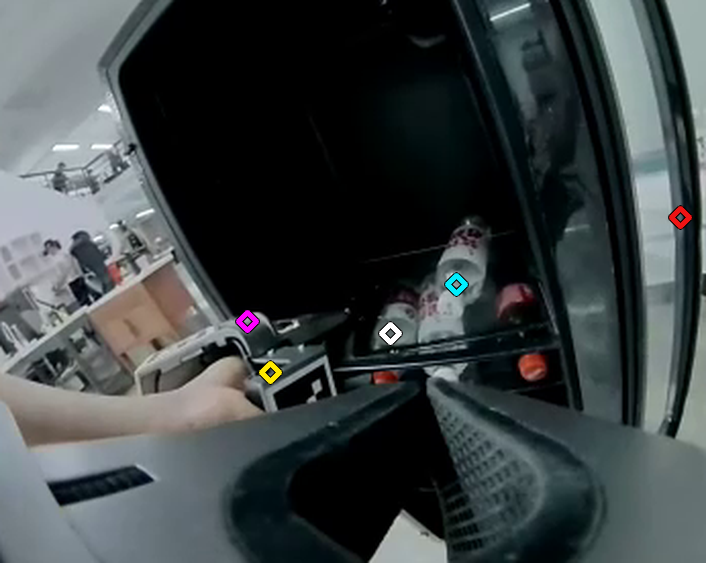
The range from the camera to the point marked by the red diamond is 31.6 cm.
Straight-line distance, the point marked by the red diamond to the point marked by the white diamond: 50.3 cm.
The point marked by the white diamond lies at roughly 45.1 cm from the camera.
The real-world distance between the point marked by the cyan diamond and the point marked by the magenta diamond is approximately 23.4 cm.
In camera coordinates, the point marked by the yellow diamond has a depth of 20.2 cm.
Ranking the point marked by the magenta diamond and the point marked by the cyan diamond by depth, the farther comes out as the point marked by the cyan diamond.
